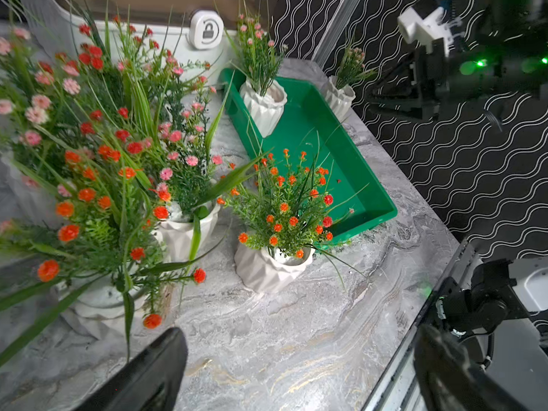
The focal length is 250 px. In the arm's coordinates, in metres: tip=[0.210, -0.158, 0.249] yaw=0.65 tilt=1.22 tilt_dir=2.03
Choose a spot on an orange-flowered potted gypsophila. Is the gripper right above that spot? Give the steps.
Orange-flowered potted gypsophila: at (283, 210)
Going straight down, the gripper lands at: (194, 398)
Offset right in the image ≈ 0.022 m
Offset up in the image ≈ 0.130 m
Image right, in the arm's axes = (cos(yaw), sin(yaw)) = (cos(0.65), sin(0.65)) = (0.796, 0.605)
Image up, in the arm's axes = (-sin(yaw), cos(yaw)) = (-0.605, 0.796)
Move = offset right * image right + offset up * image up = 0.022 * (0.796, 0.605) + 0.130 * (-0.605, 0.796) = (-0.061, 0.117) m
Goal = tip + move = (0.210, -0.158) + (-0.061, 0.117) = (0.149, -0.041) m
Distance to move = sqrt((-0.061)^2 + 0.117^2) = 0.132 m
Lined up (within 0.02 m)? 0.132 >= 0.02, so no
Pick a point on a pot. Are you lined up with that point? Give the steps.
Pot: at (266, 107)
Going straight down, the gripper lands at: (194, 398)
Offset right in the image ≈ 0.003 m
Offset up in the image ≈ 0.397 m
Image right, in the arm's axes = (cos(yaw), sin(yaw)) = (cos(0.65), sin(0.65)) = (0.796, 0.605)
Image up, in the arm's axes = (-sin(yaw), cos(yaw)) = (-0.605, 0.796)
Move = offset right * image right + offset up * image up = 0.003 * (0.796, 0.605) + 0.397 * (-0.605, 0.796) = (-0.238, 0.318) m
Goal = tip + move = (0.210, -0.158) + (-0.238, 0.318) = (-0.028, 0.160) m
Distance to move = sqrt((-0.238)^2 + 0.318^2) = 0.397 m
Lined up (within 0.02 m)? 0.397 >= 0.02, so no
